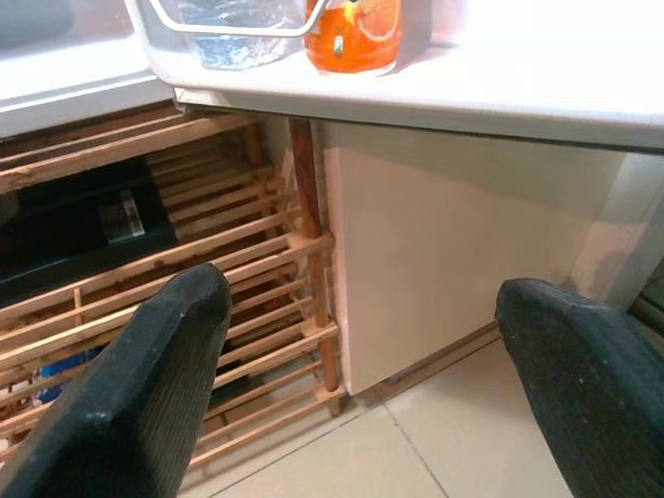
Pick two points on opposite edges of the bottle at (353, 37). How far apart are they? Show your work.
Physical span ≈ 5.0 cm
Edge pixels: (305, 37), (400, 37)
Span in the image = 400 − 305 = 95 px
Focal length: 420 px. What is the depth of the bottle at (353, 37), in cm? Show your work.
Depth = focal length × physical span ÷ span in the image = 420 × 5.0 ÷ 95 = 22.1 cm
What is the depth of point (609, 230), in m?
0.811
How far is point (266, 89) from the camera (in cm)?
23.9
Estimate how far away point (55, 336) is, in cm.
44.7
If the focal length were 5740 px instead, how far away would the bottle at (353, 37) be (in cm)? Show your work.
Depth = focal length × physical span ÷ span in the image = 5740 × 5.0 ÷ 95 = 302.1 cm
